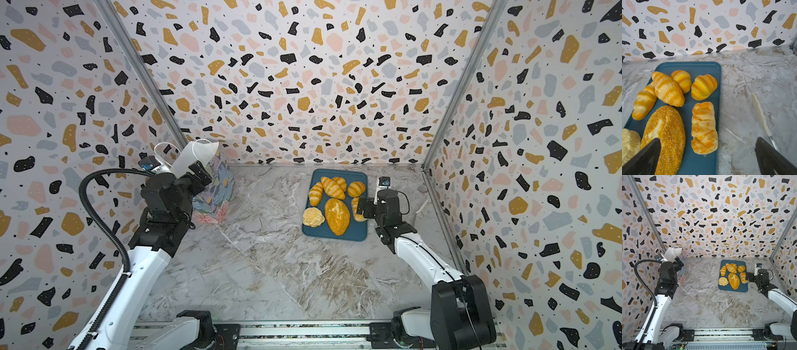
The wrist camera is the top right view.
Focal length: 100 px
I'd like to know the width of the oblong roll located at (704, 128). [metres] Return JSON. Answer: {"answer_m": 0.055}
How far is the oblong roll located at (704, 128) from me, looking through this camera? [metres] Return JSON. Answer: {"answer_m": 0.218}
